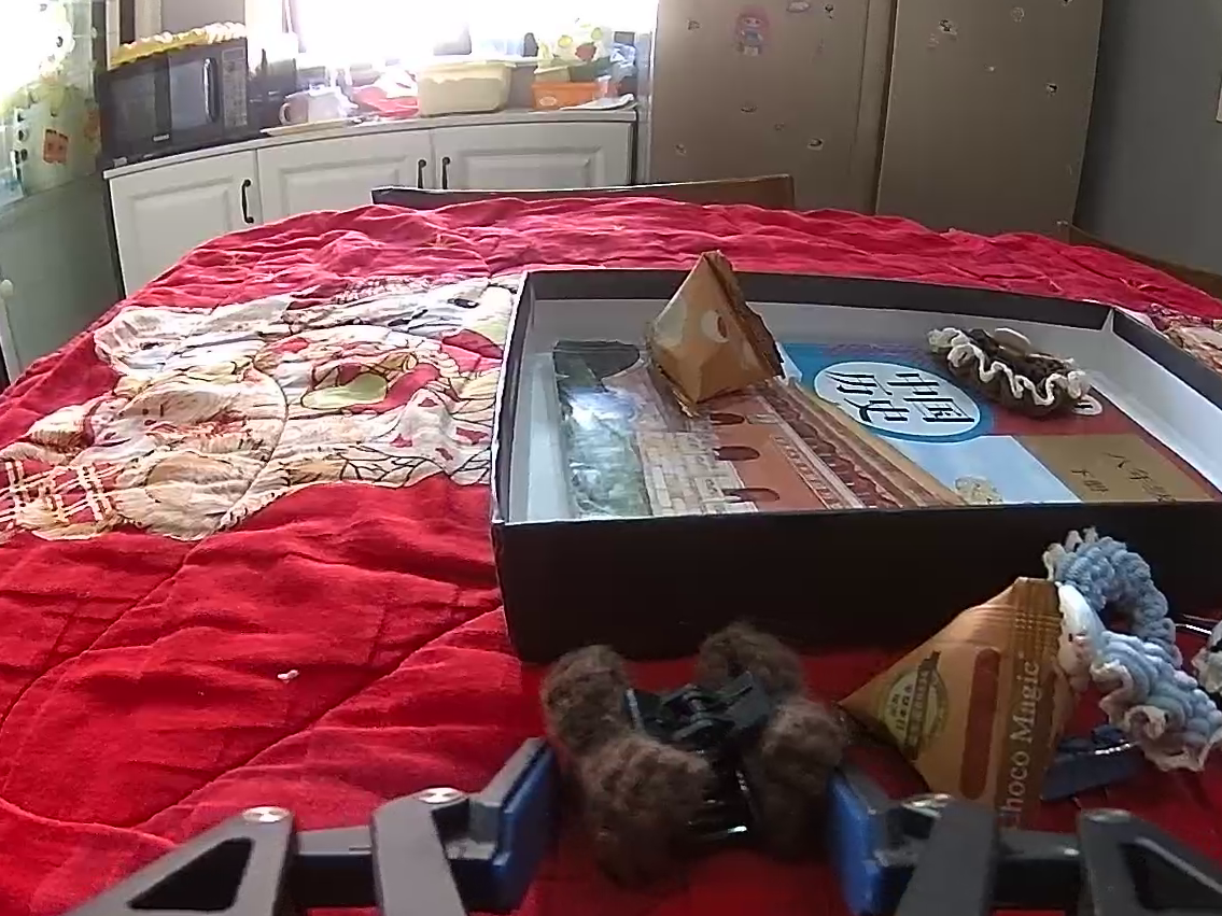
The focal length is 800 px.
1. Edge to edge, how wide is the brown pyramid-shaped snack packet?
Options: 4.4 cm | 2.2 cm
4.4 cm
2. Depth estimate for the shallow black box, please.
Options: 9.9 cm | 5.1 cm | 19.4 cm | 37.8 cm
19.4 cm
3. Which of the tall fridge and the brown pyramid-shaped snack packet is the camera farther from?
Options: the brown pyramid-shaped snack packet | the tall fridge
the tall fridge
